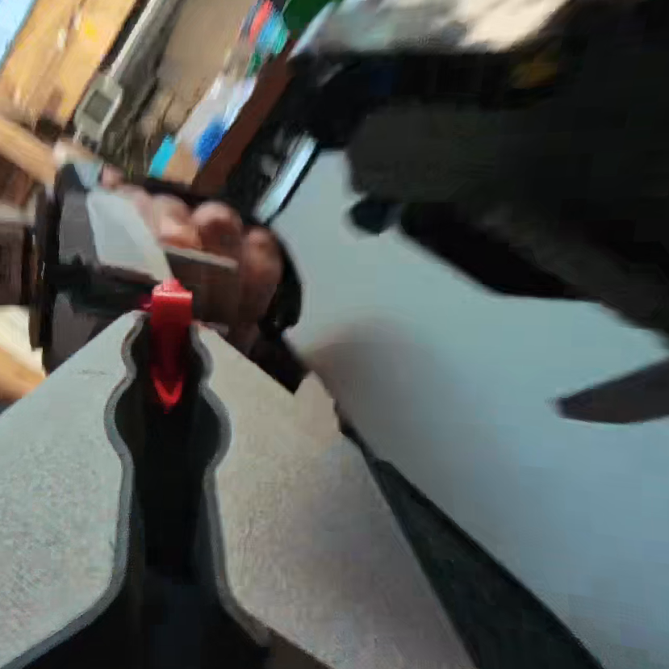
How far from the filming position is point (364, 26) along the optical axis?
0.269 ft

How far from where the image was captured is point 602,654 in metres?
0.111

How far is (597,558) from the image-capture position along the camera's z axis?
123mm

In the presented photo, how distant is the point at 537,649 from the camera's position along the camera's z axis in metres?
0.074
